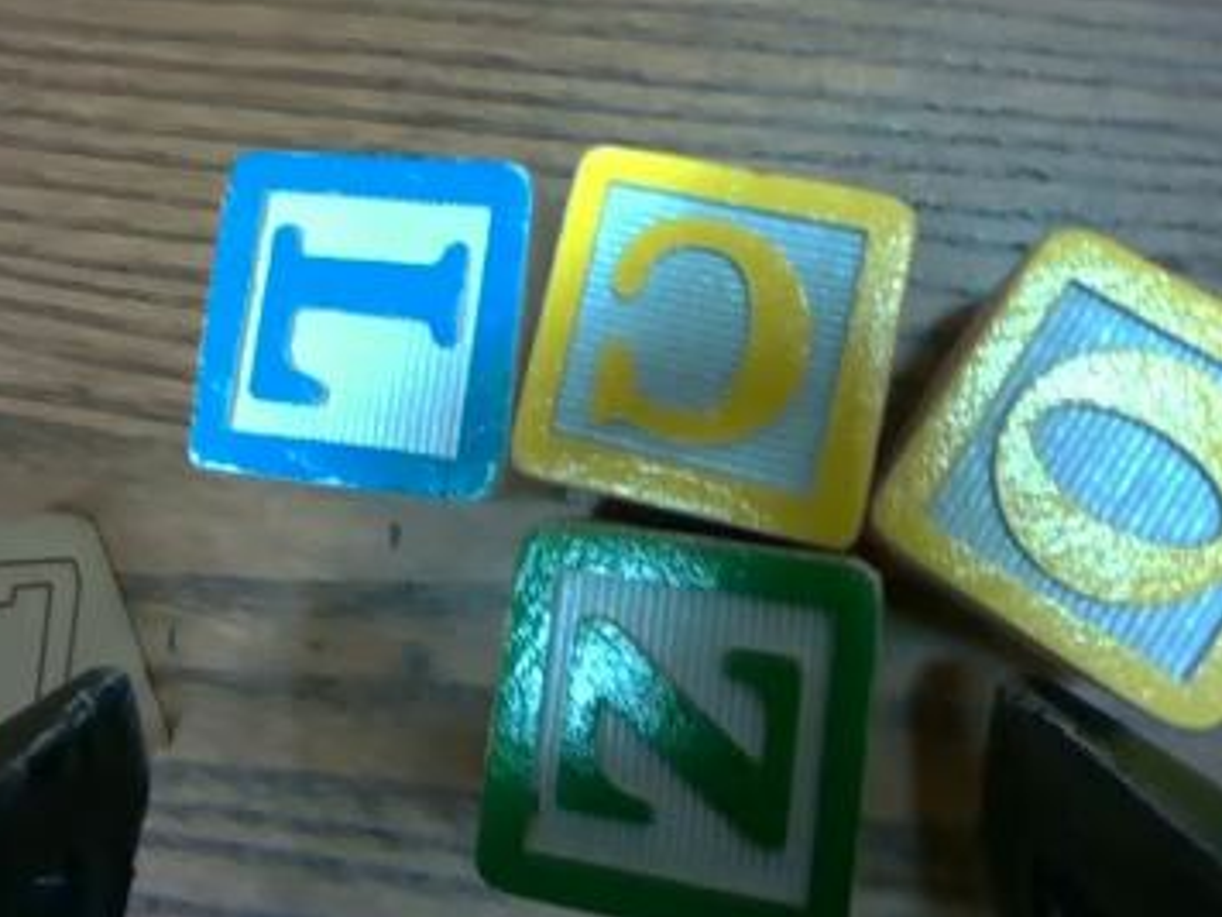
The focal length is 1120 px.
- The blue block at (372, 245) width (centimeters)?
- 3cm wide.
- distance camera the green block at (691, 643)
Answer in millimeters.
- Approximately 90mm.
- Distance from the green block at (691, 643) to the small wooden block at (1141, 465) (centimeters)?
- About 4cm apart.
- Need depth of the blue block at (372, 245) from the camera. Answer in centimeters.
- Estimated at 10cm.
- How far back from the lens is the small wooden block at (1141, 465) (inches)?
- The small wooden block at (1141, 465) sits about 3in away.
